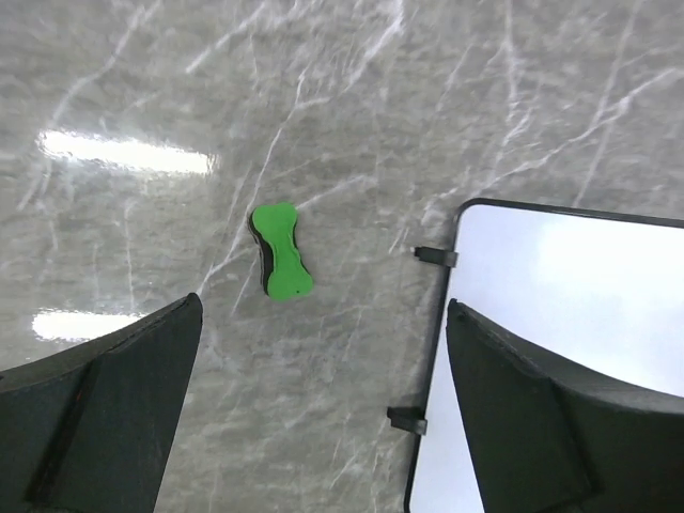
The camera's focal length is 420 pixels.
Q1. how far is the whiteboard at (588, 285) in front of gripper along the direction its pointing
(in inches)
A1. 3.9 in

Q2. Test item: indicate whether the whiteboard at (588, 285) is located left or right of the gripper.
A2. Right

